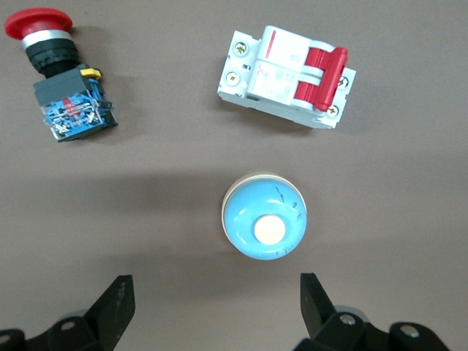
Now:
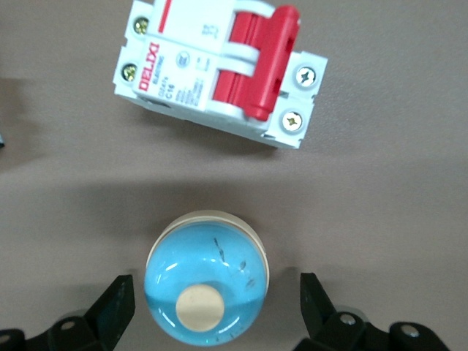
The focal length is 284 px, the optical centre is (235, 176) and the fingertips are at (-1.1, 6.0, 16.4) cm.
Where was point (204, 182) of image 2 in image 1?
[261, 152]
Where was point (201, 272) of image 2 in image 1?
[269, 208]
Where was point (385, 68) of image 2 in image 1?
[390, 72]
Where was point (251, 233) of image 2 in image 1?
[295, 187]
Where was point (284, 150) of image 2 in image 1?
[317, 129]
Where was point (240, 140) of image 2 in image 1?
[287, 121]
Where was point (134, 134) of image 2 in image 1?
[211, 117]
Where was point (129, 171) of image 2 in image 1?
[207, 143]
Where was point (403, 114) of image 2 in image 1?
[401, 105]
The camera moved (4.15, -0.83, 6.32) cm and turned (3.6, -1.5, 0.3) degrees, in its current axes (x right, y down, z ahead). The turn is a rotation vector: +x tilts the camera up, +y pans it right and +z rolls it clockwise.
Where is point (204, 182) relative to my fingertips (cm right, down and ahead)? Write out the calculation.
Same point in image 1: (261, 152)
Lens distortion: small
Corrected for the turn = (261, 152) rotated by (-3.6, 1.5, -0.3) degrees = (268, 170)
Disparity in x = 268 - 204 = 64 px
Pixels from centre = 268 - 235 = 33 px
Depth = (focal length · move right - pixels from centre · move ahead) / disparity = (284 · 4.15 - 33 · 6.32) / 64 = (1178.6 - 208.56) / 64 = 970.04 / 64 = 15.2 cm
Right of the camera = (x - centre x) · depth / focal length = (204 - 235) · 15.2 / 284 = -1.7 cm
Down from the camera = (y - centre y) · depth / focal length = (182 - 176) · 15.2 / 284 = 0.3 cm
From the fingertips = (right, down, depth) - fingertips = (-1.7, 0.3, 15.2) - (-1.1, 6.0, 16.4) = (-0.6, -5.7, -1.2) cm
Between the fingers? no
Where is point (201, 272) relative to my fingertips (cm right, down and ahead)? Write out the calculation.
Same point in image 1: (269, 208)
Lens distortion: small
Corrected for the turn = (269, 208) rotated by (-3.6, 1.5, -0.3) degrees = (277, 226)
Disparity in x = 277 - 201 = 76 px
Pixels from centre = 277 - 235 = 42 px
Depth = (focal length · move right - pixels from centre · move ahead) / disparity = (284 · 4.15 - 42 · 6.32) / 76 = (1178.6 - 265.44) / 76 = 913.16 / 76 = 12.0 cm
Right of the camera = (x - centre x) · depth / focal length = (201 - 235) · 12.0 / 284 = -1.4 cm
Down from the camera = (y - centre y) · depth / focal length = (272 - 176) · 12.0 / 284 = 4.1 cm
From the fingertips = (right, down, depth) - fingertips = (-1.4, 4.1, 12.0) - (-1.1, 6.0, 16.4) = (-0.3, -1.9, -4.4) cm
Between the fingers? no
